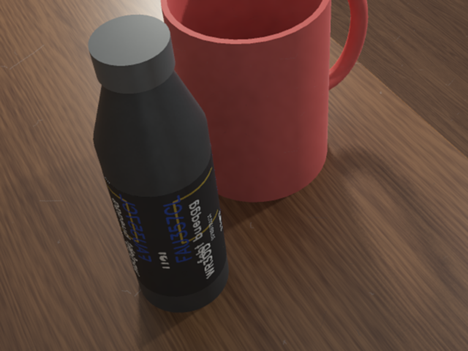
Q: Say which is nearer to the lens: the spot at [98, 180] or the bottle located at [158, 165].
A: the bottle located at [158, 165]
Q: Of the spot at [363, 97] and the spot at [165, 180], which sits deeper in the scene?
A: the spot at [363, 97]
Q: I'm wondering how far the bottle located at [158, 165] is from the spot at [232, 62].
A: 7.4 cm
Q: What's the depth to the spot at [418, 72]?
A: 148.8 cm
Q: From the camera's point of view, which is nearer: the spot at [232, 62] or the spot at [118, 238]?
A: the spot at [232, 62]
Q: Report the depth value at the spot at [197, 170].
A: 28.8 cm
